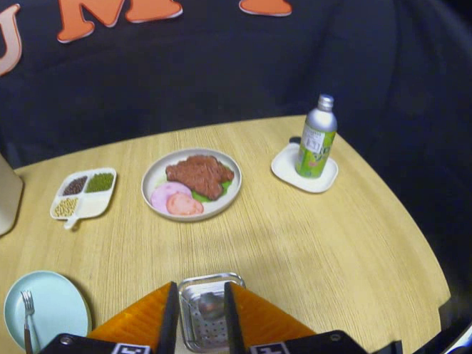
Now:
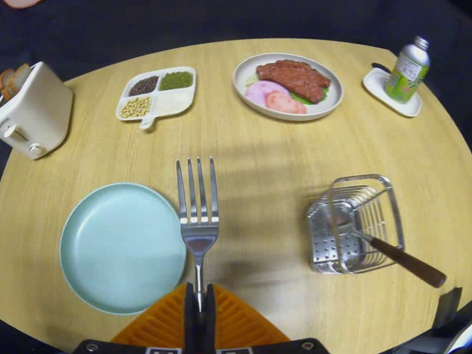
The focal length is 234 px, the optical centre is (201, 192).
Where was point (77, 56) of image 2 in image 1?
[31, 141]
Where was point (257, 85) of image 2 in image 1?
[162, 187]
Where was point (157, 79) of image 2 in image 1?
[86, 180]
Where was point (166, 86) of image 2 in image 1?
[91, 188]
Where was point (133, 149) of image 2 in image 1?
[61, 243]
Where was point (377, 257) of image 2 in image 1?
hidden
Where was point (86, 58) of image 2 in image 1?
[38, 146]
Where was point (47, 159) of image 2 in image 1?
out of view
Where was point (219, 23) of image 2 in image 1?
[147, 117]
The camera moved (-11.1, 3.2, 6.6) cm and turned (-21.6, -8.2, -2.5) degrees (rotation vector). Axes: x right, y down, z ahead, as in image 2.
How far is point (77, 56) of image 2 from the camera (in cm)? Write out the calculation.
Match in image 1: (31, 141)
Lens distortion: too large to triangulate
Depth by eye: about 59.1 cm
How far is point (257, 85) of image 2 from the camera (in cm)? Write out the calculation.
Match in image 1: (162, 187)
Lens distortion: too large to triangulate
Depth by eye: about 38.3 cm
